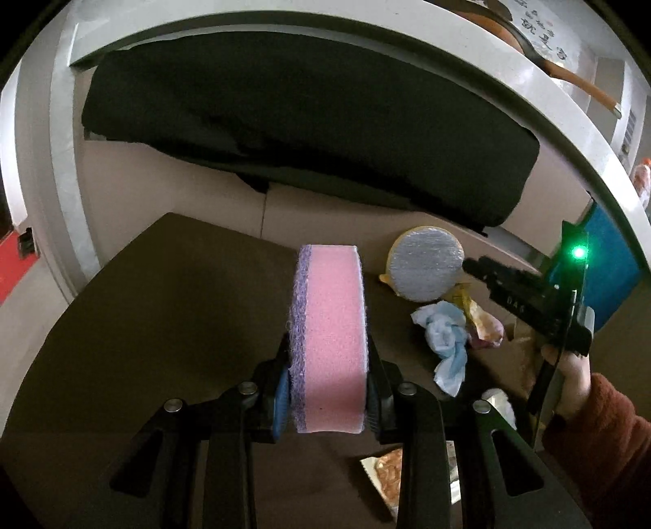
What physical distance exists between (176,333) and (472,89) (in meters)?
0.40

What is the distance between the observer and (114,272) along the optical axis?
0.708 feet

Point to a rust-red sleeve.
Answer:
(604, 434)

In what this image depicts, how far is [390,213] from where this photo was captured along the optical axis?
0.30 m

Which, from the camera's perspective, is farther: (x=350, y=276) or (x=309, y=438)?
(x=309, y=438)

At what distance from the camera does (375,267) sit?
13.74 inches

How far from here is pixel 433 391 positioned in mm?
228

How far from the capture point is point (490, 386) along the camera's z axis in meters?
0.25

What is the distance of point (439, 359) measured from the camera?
0.26 metres

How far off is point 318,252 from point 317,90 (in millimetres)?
191

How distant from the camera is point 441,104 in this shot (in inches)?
7.48

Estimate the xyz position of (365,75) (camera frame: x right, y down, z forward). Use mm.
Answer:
(38, -193, 184)

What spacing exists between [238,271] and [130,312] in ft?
0.44

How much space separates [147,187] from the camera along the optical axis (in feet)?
1.04

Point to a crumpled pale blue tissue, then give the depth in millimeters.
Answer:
(444, 335), 253 millimeters

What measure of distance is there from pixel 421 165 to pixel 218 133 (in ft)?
0.73

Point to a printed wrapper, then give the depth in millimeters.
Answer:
[384,467], 151 millimeters

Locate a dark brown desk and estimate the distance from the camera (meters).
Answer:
[162,326], 0.197 meters

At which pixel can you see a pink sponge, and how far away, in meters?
(331, 345), 0.085 meters

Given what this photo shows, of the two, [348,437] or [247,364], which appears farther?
[247,364]

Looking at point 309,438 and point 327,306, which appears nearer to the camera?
point 327,306

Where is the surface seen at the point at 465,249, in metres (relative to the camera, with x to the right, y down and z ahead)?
(0.192, -0.034, 0.307)
